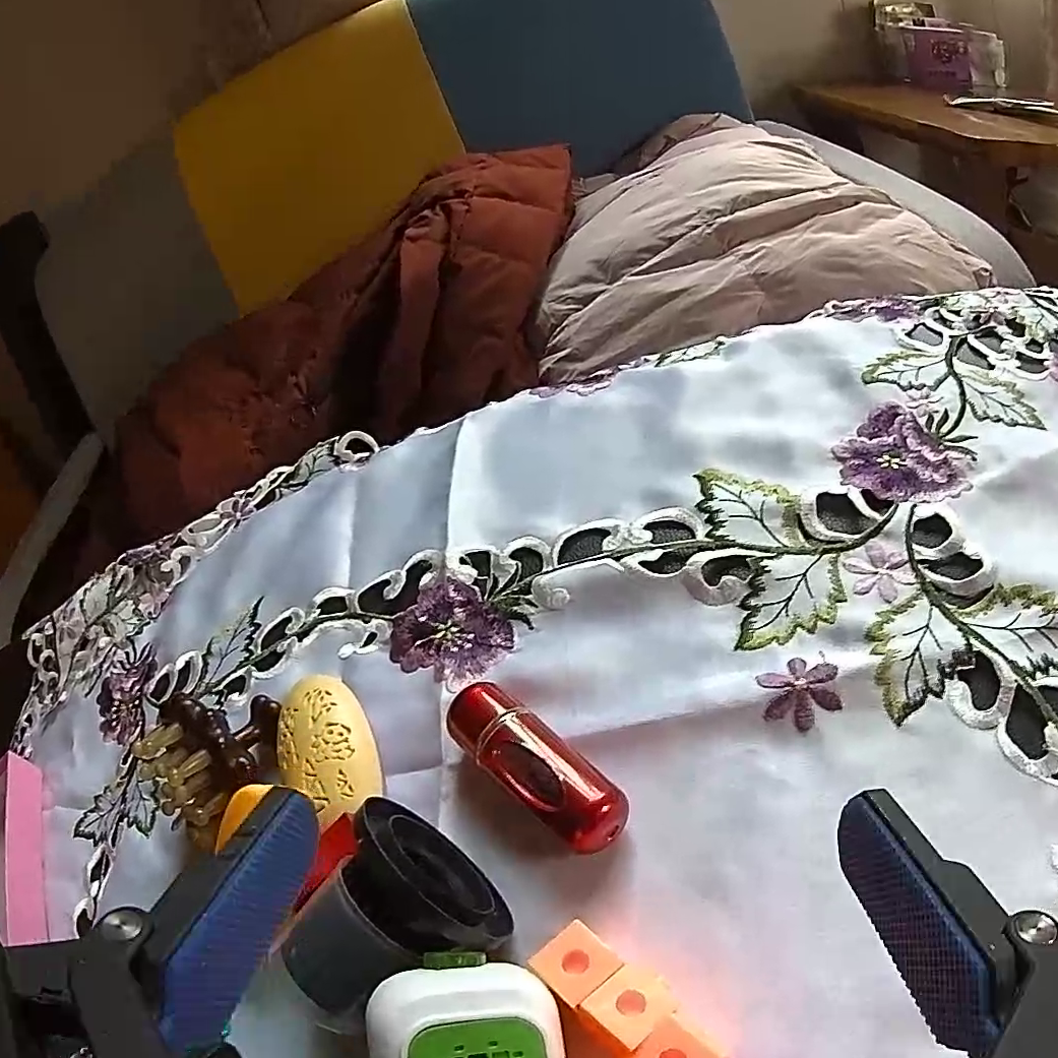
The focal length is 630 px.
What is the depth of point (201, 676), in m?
0.287
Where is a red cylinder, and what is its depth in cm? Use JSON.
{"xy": [537, 767], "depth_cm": 18.8}
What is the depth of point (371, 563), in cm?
29.7
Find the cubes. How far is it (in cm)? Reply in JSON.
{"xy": [633, 1037], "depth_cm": 13.2}
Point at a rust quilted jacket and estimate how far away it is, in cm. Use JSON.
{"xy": [379, 335], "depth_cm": 51.4}
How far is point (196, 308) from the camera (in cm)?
70.1
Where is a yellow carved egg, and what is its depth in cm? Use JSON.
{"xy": [328, 737], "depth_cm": 21.2}
